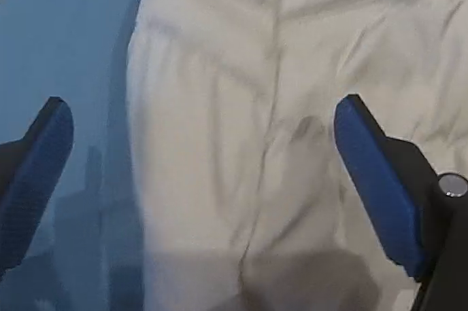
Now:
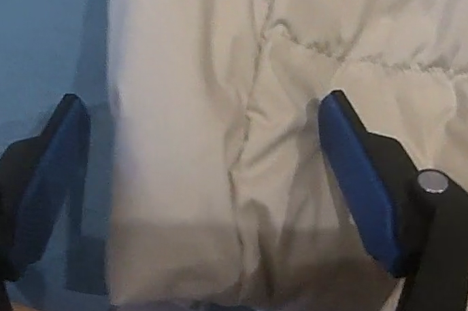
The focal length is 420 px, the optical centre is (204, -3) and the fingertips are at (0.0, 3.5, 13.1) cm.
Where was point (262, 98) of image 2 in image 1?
[267, 196]
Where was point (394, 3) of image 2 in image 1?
[394, 81]
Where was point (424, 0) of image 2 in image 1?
[424, 72]
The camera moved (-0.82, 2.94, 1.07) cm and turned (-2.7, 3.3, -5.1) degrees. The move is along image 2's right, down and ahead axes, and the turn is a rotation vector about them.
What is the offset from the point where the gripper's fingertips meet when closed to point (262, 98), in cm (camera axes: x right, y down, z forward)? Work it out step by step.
Same point in image 1: (267, 196)
Lens distortion: too large to triangulate
Depth by eye ≈ 10.8 cm
Right of the camera = (x - centre x) · depth / focal length = (262 - 204) · 10.8 / 420 = 1.5 cm
Down from the camera = (y - centre y) · depth / focal length = (98 - (-3)) · 10.8 / 420 = 2.6 cm
Offset = (right, down, depth) - fingertips = (1.5, 2.6, 10.8) - (0.0, 3.5, 13.1) = (1.5, -0.9, -2.3) cm
Would the fingertips close on that exact spot? maybe
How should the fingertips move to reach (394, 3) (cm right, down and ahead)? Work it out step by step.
Same point in image 1: (394, 81)
Lens distortion: too large to triangulate
Depth by eye ≈ 14.3 cm
Right of the camera ≈ 7.0 cm
Down from the camera ≈ 0.2 cm
Offset = (right, down, depth) - fingertips = (7.0, 0.2, 14.3) - (0.0, 3.5, 13.1) = (7.0, -3.3, 1.2) cm
Would the fingertips close on that exact spot? no
